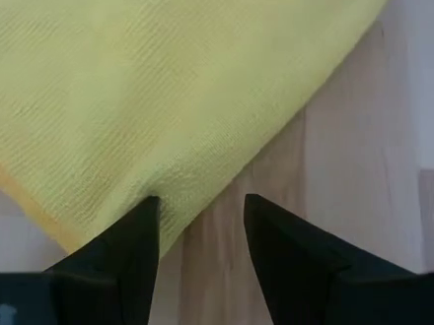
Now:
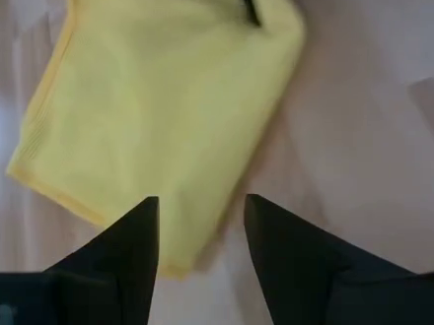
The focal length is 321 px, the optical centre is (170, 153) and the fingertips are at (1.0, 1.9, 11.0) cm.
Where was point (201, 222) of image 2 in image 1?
[189, 208]
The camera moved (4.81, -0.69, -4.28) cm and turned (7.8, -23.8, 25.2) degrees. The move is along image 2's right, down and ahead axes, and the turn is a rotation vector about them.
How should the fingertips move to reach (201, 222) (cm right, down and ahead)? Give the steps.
Match in image 1: (189, 208)
Lens distortion: small
Without the rotation = (189, 208) rotated by (-7.8, 23.8, -25.2) degrees = (371, 216)
Disparity in x = 371 − 201 = 170 px
Pixels from centre = 371 − 170 = 201 px
Depth = (focal length × move right − pixels from centre × move ahead) / disparity = (321 × 4.81 − 201 × (-4.28)) / 170 = (1544.01 − (-860.28)) / 170 = 2404.29 / 170 = 14.1 cm
Right of the camera = (x − centre x) × depth / focal length = (201 − 170) × 14.1 / 321 = 1.4 cm
Down from the camera = (y − centre y) × depth / focal length = (222 − 153) × 14.1 / 321 = 3.0 cm
Offset = (right, down, depth) − fingertips = (1.4, 3.0, 14.1) − (1.0, 1.9, 11.0) = (0.4, 1.1, 3.1) cm
Between the fingers? no
